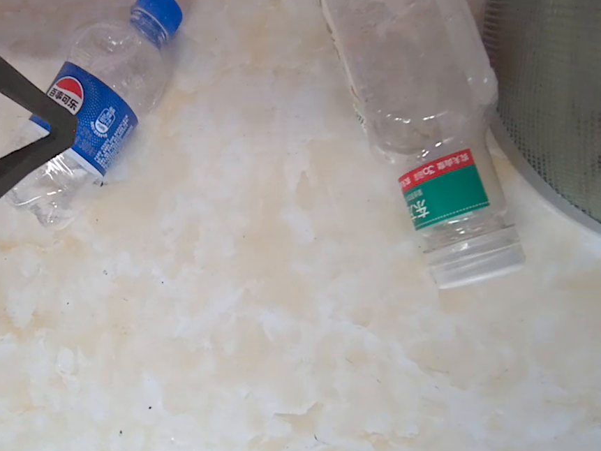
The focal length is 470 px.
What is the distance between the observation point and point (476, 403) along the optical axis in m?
0.282

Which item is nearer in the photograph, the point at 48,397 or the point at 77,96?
the point at 77,96

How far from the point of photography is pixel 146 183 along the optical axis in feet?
1.001

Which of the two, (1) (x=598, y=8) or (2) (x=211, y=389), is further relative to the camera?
(2) (x=211, y=389)

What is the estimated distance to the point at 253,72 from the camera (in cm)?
31.3

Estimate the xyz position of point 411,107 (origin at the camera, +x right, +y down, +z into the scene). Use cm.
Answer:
(4.8, -5.2, 24.9)

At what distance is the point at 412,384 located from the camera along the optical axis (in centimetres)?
28.4

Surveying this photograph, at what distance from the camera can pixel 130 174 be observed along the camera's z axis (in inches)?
12.06

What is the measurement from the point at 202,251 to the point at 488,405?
17.8 centimetres

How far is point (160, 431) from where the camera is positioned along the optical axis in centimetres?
28.3

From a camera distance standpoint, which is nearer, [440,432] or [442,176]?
[442,176]

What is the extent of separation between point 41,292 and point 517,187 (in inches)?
11.87

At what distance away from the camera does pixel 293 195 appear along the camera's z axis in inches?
11.85

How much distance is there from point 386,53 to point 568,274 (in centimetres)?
14.6

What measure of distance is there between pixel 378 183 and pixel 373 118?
2.17 inches

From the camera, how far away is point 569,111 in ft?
0.772

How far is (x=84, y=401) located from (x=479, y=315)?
0.805 feet

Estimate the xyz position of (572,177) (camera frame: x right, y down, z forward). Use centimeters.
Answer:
(12.0, -2.0, 26.2)

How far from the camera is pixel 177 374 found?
0.943ft

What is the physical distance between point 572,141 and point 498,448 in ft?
0.490

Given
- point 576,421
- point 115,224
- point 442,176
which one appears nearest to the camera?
point 442,176

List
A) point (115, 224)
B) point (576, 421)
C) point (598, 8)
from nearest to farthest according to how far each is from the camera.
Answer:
1. point (598, 8)
2. point (576, 421)
3. point (115, 224)

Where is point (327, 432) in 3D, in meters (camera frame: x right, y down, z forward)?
(0.012, 0.113, 0.281)
